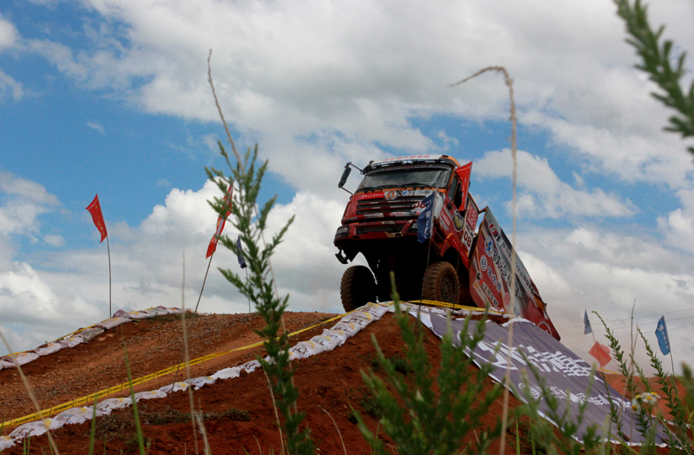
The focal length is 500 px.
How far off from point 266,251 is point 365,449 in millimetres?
4258

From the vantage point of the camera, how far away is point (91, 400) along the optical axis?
6914 millimetres

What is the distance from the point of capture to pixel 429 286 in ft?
32.7

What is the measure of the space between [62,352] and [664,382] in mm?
13169

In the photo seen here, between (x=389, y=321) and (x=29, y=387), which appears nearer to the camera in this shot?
(x=29, y=387)

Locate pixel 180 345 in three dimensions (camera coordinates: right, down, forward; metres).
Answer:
(-3.75, 2.64, 11.18)

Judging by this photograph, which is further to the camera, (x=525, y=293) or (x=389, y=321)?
(x=525, y=293)

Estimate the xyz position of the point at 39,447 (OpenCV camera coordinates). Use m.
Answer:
(-2.67, 1.91, 4.33)

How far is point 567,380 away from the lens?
347 inches

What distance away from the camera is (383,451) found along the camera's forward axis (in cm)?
102

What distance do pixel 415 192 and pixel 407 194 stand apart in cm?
18

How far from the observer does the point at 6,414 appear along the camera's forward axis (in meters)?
7.51

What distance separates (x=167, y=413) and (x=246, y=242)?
435 cm

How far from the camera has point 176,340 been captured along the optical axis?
12016 millimetres

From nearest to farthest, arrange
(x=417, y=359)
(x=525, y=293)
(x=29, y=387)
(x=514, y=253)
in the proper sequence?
1. (x=417, y=359)
2. (x=514, y=253)
3. (x=29, y=387)
4. (x=525, y=293)

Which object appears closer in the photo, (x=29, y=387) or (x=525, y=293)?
(x=29, y=387)

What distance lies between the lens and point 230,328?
12.1 meters

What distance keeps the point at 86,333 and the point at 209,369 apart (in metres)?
7.49

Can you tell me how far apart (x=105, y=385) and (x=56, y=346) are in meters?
4.36

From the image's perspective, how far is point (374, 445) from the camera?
97 cm

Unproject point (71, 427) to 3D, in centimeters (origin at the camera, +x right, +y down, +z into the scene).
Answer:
(-268, 194, 484)

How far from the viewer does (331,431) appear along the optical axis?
494cm

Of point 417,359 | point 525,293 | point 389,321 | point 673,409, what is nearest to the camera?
point 417,359
